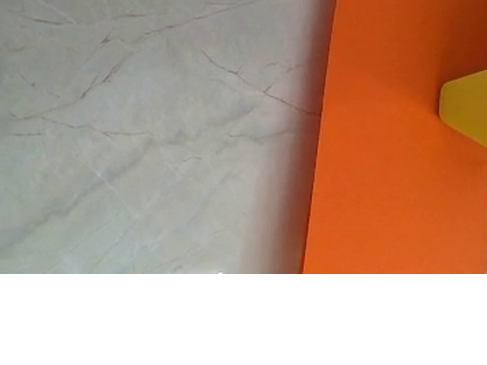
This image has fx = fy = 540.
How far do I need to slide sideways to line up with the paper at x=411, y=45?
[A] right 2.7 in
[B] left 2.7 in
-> A
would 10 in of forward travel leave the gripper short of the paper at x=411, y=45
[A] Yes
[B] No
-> B
